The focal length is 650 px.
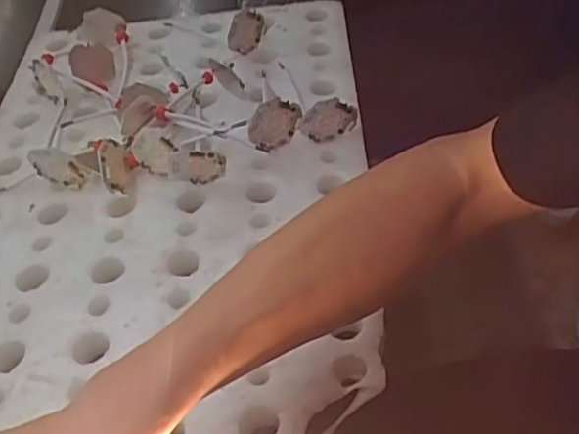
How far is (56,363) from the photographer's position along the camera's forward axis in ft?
1.506

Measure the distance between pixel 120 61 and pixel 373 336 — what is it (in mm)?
396

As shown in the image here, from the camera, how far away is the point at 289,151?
57.6 cm

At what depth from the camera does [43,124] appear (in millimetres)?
628

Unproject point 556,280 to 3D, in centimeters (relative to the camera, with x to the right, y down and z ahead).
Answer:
(55.3, 13.1, 132.0)

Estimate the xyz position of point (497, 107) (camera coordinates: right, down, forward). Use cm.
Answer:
(39.0, -20.6, 120.0)

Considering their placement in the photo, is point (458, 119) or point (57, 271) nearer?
point (57, 271)

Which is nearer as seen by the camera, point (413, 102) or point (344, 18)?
point (344, 18)

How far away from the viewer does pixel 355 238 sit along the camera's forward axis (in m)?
0.354

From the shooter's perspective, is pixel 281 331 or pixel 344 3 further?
pixel 344 3

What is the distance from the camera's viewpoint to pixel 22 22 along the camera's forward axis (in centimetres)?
83.6

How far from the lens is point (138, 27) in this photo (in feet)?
2.248

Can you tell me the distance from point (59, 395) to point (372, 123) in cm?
72.8

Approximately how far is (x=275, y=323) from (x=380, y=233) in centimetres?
7.6

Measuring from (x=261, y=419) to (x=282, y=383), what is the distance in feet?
0.091

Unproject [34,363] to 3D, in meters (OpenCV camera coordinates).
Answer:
(-0.179, 0.103, 0.459)

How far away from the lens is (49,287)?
1.641ft

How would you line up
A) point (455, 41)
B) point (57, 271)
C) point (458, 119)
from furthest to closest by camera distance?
point (458, 119) → point (455, 41) → point (57, 271)

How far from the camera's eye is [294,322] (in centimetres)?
34.6

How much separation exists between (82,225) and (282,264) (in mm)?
249

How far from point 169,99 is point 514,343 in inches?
39.95

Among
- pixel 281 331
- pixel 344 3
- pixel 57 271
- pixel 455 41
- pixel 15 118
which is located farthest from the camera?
pixel 455 41

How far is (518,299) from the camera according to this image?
1.327 meters
